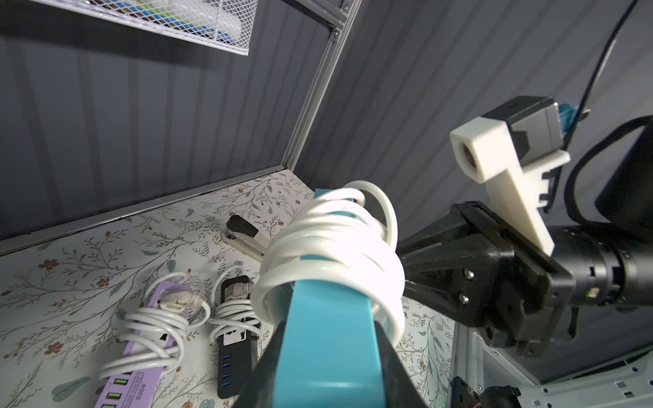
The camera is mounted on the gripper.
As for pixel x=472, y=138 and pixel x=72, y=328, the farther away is pixel x=72, y=328.
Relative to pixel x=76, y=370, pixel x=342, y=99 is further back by 41.4 centimetres.
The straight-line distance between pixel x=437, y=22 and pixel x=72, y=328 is 84.4 centimetres.
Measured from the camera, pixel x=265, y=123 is 65.5 centimetres away.
